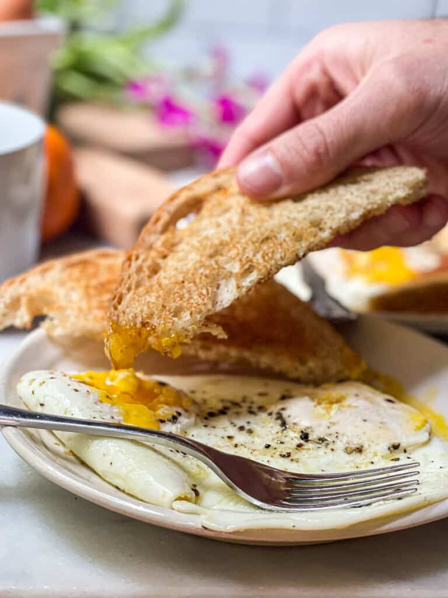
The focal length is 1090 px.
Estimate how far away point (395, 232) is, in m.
0.513
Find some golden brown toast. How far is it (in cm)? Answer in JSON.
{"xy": [233, 250], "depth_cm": 42.3}
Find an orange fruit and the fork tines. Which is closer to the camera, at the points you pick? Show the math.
Orange fruit: at (58, 185), depth ≈ 63.3 cm
Fork tines: at (350, 488), depth ≈ 37.2 cm
Comparison: 37.2 < 63.3
Closer: fork tines
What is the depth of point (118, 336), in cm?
40.1
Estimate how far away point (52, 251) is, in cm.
64.8
